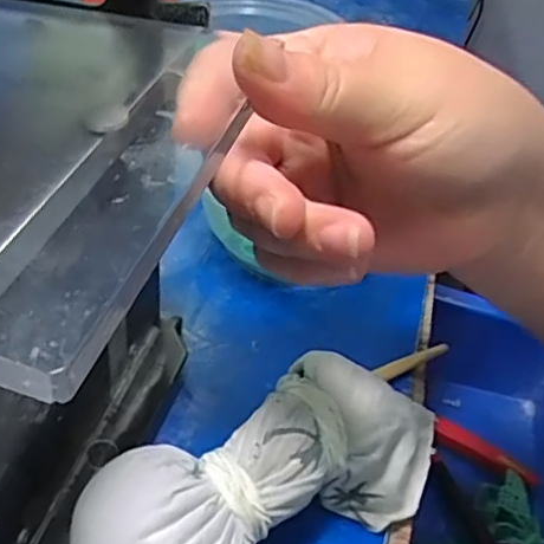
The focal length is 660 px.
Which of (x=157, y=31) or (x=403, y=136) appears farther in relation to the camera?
(x=157, y=31)

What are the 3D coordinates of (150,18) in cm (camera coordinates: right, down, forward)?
(-3.8, -8.0, 20.1)

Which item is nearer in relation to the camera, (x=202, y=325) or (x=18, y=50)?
(x=18, y=50)

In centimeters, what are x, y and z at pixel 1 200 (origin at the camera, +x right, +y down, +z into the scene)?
(-5.7, -1.5, 13.1)

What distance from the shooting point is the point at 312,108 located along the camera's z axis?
0.558 ft

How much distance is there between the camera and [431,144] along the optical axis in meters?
0.182

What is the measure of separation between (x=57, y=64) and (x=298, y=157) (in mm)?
76

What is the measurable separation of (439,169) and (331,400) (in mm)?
91

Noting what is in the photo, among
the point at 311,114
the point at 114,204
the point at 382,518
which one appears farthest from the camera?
the point at 382,518

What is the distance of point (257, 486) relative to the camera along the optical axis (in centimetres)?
21.8

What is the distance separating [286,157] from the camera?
0.204 m

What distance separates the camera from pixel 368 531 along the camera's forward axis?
253 mm

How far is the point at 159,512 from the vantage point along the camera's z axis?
19.5cm

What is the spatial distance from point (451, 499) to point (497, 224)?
0.265 metres

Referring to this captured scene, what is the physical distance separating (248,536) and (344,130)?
0.424 ft

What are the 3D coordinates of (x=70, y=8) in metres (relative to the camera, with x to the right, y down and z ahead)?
(-0.065, -0.085, 0.203)

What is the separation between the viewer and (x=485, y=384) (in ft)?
1.597

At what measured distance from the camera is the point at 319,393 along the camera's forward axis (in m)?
0.237

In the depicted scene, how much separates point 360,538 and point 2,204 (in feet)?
0.605

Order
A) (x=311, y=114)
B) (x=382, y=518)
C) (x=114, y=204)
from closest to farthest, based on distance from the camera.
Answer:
(x=114, y=204) < (x=311, y=114) < (x=382, y=518)

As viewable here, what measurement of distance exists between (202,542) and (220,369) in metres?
0.108

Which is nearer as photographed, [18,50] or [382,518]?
[18,50]

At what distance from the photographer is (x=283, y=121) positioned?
17.1 centimetres
